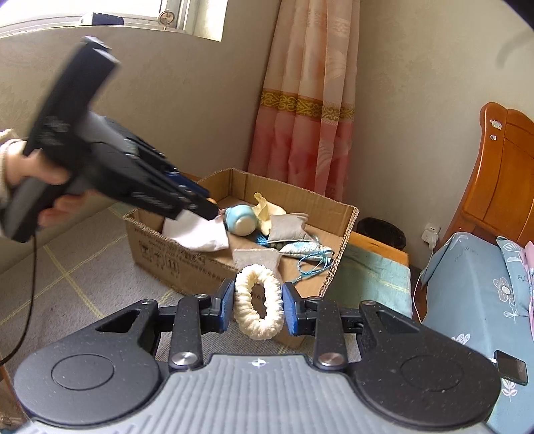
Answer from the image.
(1) Could a parallel gripper set to 0.02 m close around the blue ball-shaped toy? Write 1 for yes and 0 for no.
Solution: 0
(2) how far is the grey checked cloth seen at <67, 284> from the white cloth seen at <197, 234> in real life
(in m)
Solution: ~0.216 m
(3) Tell which is farther away: the white cloth seen at <197, 234> or the box.
Solution: the white cloth
(4) Tell me the distance from the camera to the blue ball-shaped toy. (in m)
Solution: ~0.364 m
